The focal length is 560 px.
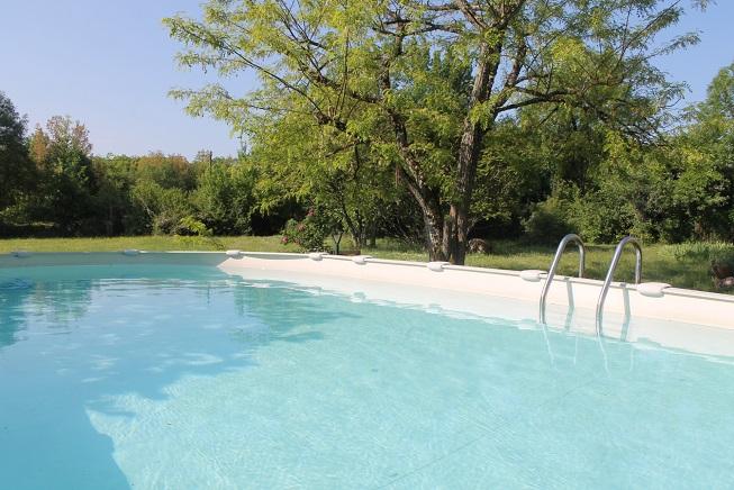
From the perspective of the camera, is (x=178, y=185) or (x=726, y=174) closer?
(x=726, y=174)

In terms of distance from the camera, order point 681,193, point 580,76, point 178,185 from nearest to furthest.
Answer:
point 580,76
point 681,193
point 178,185

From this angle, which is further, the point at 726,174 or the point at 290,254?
the point at 726,174

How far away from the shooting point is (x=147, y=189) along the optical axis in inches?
866

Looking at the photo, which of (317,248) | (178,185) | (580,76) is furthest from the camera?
(178,185)

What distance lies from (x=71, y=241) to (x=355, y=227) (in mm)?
9589

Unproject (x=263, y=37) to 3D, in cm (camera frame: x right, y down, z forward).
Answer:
(-164, -328, 883)

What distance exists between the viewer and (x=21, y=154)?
22109 millimetres

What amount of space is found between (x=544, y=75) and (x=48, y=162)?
23.3 metres

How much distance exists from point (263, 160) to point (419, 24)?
138 inches

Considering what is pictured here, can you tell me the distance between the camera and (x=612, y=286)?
22.1 ft

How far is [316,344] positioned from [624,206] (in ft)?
52.1

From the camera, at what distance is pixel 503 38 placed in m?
8.80

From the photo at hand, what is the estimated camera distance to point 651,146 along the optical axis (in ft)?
30.7

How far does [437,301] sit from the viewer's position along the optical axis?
8.04 meters

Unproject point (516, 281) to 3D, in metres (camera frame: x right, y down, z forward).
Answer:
(2.09, 0.51, 7.79)

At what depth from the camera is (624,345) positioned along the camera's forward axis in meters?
5.69

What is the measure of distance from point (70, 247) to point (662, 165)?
14777 millimetres

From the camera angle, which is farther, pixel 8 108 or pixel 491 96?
pixel 8 108

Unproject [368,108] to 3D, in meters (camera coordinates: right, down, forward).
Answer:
(0.02, -2.33, 9.54)

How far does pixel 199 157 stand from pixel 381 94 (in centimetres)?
3277

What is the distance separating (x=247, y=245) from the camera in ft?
55.4

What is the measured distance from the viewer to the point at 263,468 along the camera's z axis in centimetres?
301
